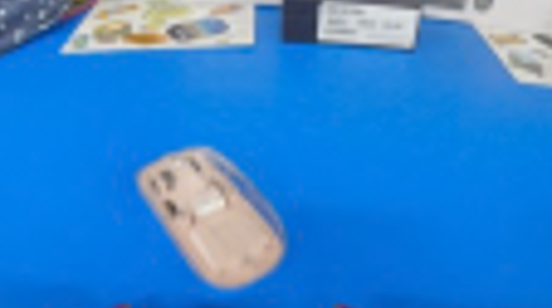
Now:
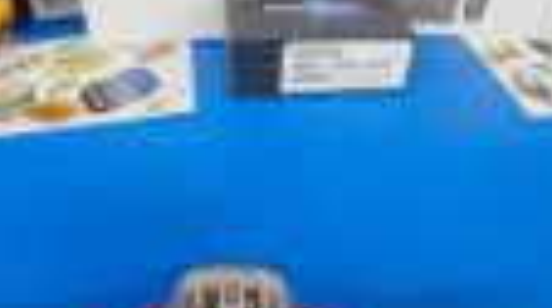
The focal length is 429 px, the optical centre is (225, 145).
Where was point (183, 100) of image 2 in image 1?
[245, 37]
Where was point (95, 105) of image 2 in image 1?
[178, 36]
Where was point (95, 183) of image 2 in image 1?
[174, 81]
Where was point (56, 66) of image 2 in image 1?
[148, 12]
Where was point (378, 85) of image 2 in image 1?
[392, 43]
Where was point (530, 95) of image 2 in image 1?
[522, 68]
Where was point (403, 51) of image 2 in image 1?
[411, 16]
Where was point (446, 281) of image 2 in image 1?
[421, 162]
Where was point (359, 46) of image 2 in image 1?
[376, 9]
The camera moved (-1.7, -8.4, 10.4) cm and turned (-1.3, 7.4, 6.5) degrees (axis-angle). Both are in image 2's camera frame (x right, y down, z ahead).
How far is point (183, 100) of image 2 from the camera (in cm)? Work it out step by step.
Same point in image 1: (245, 37)
Lens distortion: small
With the camera's turn undone = (245, 37) rotated by (1.3, -7.4, -6.5) degrees = (176, 28)
Parallax in y = 28 − 100 = -72 px
Pixels from centre = 28 − 145 = -117 px
Depth = (focal length × move down − pixels from centre × move ahead) ÷ parallax = (429 × (-8.4) − (-117) × 10.4) ÷ (-72) = (-3603.6 − (-1216.8)) ÷ (-72) = -2386.8 ÷ (-72) = 33.2 cm
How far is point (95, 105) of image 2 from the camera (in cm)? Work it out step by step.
Same point in image 1: (178, 36)
Lens distortion: small
With the camera's turn undone = (178, 36) rotated by (1.3, -7.4, -6.5) degrees = (107, 32)
Parallax in y = 32 − 105 = -73 px
Pixels from centre = 32 − 145 = -113 px
Depth = (focal length × move down − pixels from centre × move ahead) ÷ parallax = (429 × (-8.4) − (-113) × 10.4) ÷ (-73) = (-3603.6 − (-1175.2)) ÷ (-73) = -2428.4 ÷ (-73) = 33.3 cm
